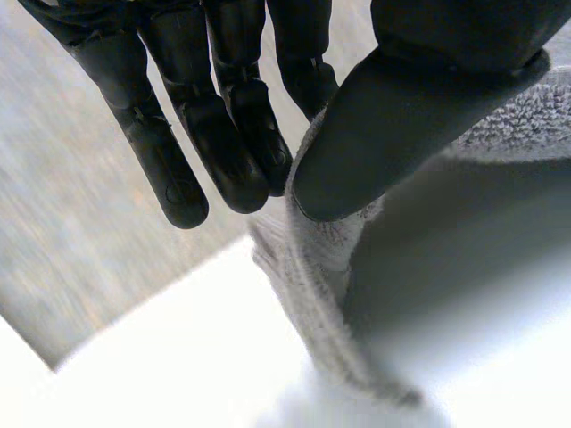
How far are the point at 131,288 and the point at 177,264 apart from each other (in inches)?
3.19

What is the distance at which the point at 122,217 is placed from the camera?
548 mm

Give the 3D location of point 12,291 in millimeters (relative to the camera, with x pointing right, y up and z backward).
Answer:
(-405, -110, -514)

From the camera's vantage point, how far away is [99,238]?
0.541 metres

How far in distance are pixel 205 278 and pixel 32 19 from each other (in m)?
0.438

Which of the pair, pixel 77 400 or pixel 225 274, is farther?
pixel 225 274

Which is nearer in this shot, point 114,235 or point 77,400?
point 77,400

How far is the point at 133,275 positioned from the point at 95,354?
0.416ft

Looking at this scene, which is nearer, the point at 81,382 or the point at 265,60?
the point at 81,382

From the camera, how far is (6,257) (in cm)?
50.7

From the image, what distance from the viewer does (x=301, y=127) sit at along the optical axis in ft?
2.038

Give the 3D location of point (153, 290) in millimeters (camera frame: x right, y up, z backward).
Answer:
(-217, -120, -573)

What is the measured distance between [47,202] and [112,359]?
25.4cm

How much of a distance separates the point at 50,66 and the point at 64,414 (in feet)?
1.497

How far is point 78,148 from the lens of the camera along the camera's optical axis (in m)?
0.518

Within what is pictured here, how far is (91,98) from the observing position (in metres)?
0.516

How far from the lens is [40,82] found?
49.5 centimetres

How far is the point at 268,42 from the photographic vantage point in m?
0.586

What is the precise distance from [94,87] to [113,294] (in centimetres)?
31.9

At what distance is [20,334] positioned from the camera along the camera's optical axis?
20.59 inches

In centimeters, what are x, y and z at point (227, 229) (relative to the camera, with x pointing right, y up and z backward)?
(-10.1, -2.2, -60.0)
